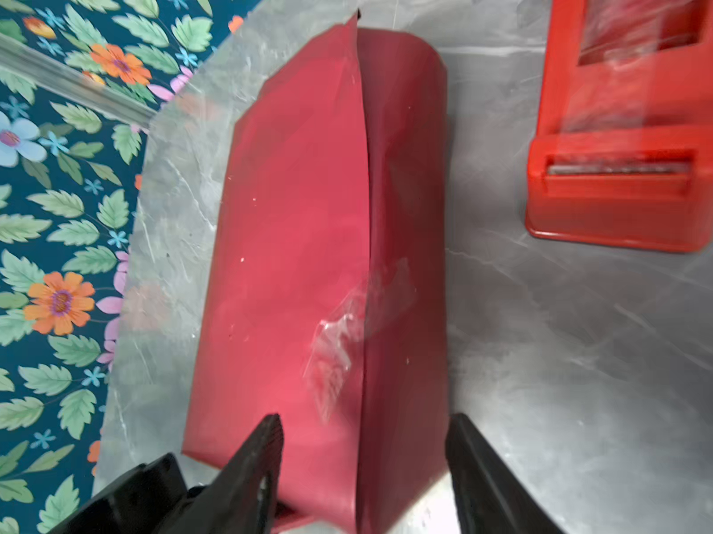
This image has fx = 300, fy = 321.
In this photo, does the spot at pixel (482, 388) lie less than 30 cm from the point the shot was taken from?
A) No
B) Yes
B
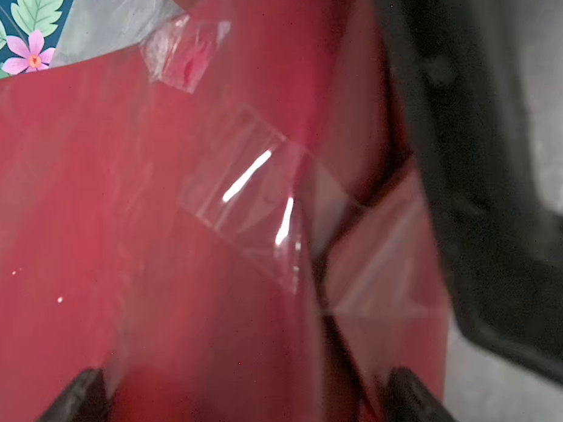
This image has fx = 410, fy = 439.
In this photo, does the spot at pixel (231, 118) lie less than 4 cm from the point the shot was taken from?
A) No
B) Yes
A
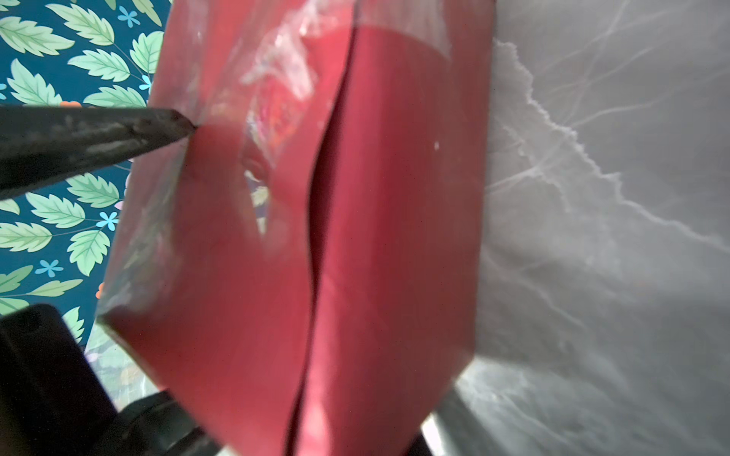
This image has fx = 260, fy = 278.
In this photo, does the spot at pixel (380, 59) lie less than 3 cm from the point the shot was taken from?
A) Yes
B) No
B
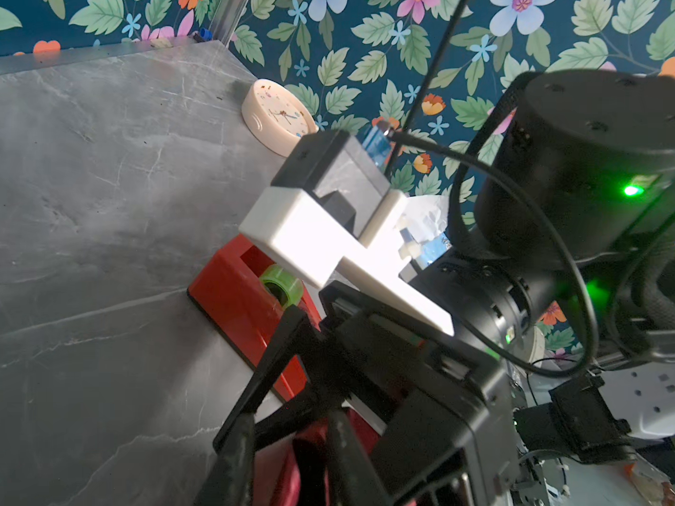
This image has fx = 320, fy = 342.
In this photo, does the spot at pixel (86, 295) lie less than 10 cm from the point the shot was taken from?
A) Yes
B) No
B
